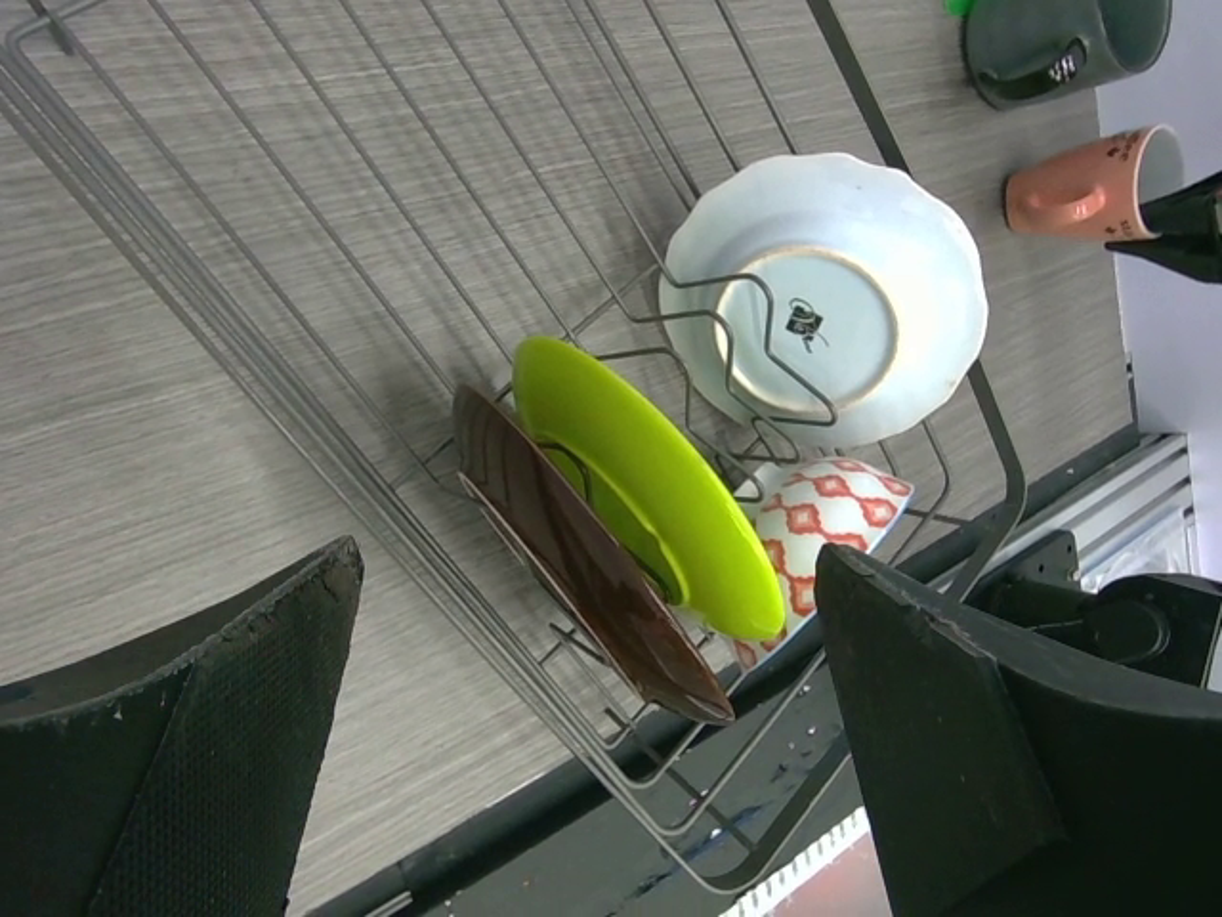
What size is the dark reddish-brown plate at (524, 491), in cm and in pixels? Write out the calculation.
Physical size: about 14.3 cm
Opposite edges: (452, 408), (714, 722)
Size in the image = sqrt((714 - 452)^2 + (722 - 408)^2) = 409 px
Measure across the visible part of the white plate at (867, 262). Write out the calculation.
Physical size: about 14.6 cm
Opposite edges: (669, 246), (979, 350)
Size in the image = sqrt((979 - 669)^2 + (350 - 246)^2) = 327 px
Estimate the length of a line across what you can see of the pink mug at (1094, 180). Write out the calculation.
Physical size: about 5.9 cm
Opposite edges: (1094, 142), (1094, 239)
Size in the image = 239 - 142 = 97 px
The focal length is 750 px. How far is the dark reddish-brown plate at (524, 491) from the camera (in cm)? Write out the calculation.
Distance from the camera = focal length * physical size / size in the image = 750 * 14.3 / 409 = 26.2 cm
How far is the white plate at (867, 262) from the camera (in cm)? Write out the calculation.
Distance from the camera = focal length * physical size / size in the image = 750 * 14.6 / 327 = 33.5 cm
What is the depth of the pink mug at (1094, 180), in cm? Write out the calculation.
Distance from the camera = focal length * physical size / size in the image = 750 * 5.9 / 97 = 45.6 cm
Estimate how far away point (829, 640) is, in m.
0.142
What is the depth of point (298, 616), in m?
0.117
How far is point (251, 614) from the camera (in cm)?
10.3
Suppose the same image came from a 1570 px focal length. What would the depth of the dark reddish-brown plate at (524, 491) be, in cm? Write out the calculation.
Distance from the camera = focal length * physical size / size in the image = 1570 * 14.3 / 409 = 54.9 cm
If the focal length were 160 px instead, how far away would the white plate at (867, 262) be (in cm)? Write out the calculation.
Distance from the camera = focal length * physical size / size in the image = 160 * 14.6 / 327 = 7.1 cm
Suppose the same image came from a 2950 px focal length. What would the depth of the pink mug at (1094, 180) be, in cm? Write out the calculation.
Distance from the camera = focal length * physical size / size in the image = 2950 * 5.9 / 97 = 179.4 cm
